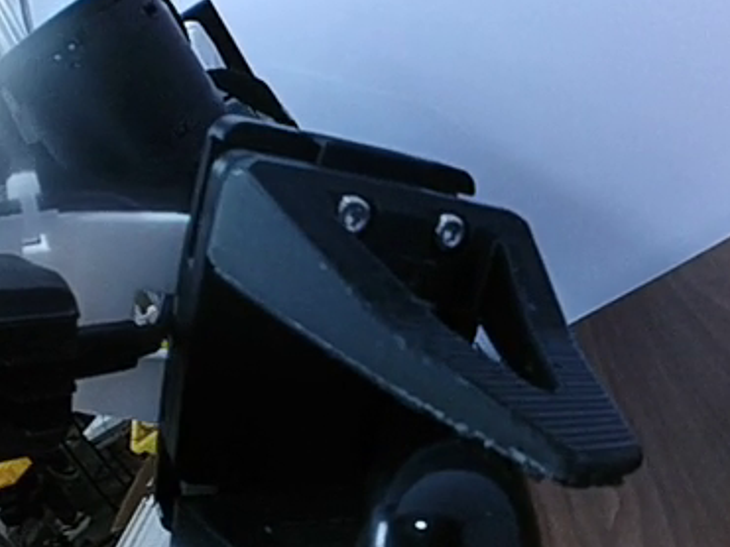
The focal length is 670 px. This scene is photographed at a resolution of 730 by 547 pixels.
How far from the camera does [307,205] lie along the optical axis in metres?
0.110

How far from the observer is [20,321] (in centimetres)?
10.9

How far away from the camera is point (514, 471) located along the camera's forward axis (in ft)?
0.270

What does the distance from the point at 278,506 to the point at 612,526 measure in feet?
1.176

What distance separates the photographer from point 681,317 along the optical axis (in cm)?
58.3

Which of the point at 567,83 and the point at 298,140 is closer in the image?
the point at 298,140

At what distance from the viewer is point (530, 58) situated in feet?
2.204

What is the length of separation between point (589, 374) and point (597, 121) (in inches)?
25.53

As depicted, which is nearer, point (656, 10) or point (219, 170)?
point (219, 170)

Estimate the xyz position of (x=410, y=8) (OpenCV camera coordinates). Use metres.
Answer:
(0.042, -0.280, 0.669)

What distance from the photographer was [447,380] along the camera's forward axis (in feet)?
0.287

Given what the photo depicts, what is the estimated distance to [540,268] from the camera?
130 mm

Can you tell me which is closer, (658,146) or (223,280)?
(223,280)

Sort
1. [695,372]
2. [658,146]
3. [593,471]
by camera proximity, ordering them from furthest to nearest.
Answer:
1. [658,146]
2. [695,372]
3. [593,471]

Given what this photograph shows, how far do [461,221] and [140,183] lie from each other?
10.0 centimetres

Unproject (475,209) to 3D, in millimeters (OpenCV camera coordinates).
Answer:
(23, -13, 136)

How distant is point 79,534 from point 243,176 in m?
3.752

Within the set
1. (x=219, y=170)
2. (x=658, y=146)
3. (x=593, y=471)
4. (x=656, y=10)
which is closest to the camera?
(x=593, y=471)

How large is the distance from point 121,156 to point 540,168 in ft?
1.953

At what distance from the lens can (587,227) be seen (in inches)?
28.51

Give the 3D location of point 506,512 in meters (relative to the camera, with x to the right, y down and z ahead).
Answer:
(0.016, 0.029, 0.075)

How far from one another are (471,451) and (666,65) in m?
0.700

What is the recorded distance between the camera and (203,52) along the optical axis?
0.449m
